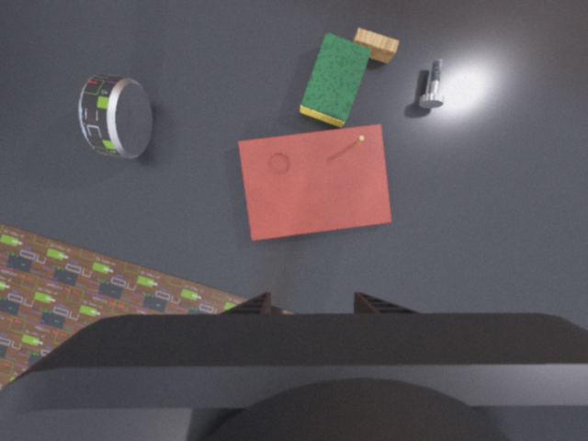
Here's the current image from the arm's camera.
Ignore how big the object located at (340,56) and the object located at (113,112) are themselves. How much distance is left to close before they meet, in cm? 18.1 cm
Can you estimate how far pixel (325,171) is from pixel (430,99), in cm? 15.3 cm
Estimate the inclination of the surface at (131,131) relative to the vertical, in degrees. 0 deg
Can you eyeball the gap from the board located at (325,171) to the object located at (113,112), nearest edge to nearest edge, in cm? 11.1 cm
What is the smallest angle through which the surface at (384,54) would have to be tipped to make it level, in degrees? 89 deg
